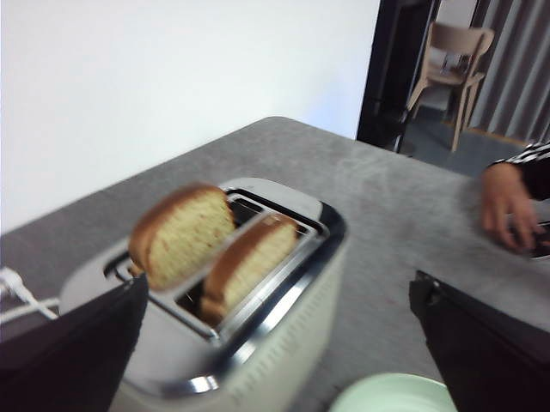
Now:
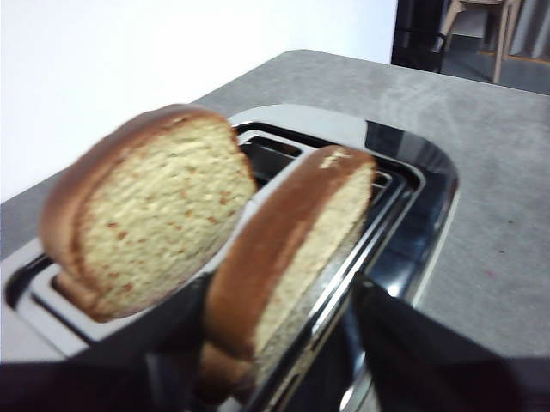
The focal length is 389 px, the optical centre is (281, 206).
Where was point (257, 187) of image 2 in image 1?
[235, 227]
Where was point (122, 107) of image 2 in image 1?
[132, 154]
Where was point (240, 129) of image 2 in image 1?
[229, 191]
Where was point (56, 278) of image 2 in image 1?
[130, 267]
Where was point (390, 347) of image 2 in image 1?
on the gripper
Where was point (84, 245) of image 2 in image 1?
[151, 251]
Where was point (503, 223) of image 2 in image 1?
[408, 268]
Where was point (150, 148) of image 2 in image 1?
[185, 205]
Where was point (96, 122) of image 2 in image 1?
[112, 164]
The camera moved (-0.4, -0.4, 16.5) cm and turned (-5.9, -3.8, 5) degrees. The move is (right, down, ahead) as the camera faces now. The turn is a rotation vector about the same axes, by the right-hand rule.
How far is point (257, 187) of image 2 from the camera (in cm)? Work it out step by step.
Match in image 1: (235, 227)
Lens distortion: small
Without the rotation = (235, 227) rotated by (5.9, 3.8, -5) degrees = (261, 190)
Shift in x = 261 - 257 = 4 px, too small to triangulate
Depth: about 21.4 cm
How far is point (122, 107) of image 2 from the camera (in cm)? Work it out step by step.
Match in image 1: (132, 154)
Lens distortion: small
Without the rotation = (132, 154) rotated by (5.9, 3.8, -5) degrees = (153, 126)
Shift in x = 153 - 122 = 31 px
Pixels from centre = 153 - 281 = -128 px
Depth = (focal length * move right - pixels from centre * move ahead) / shift = (389 * (-0.4) - (-128) * 16.5) / 31 = (-155.6 - (-2112)) / 31 = 1956.4 / 31 = 63.1 cm
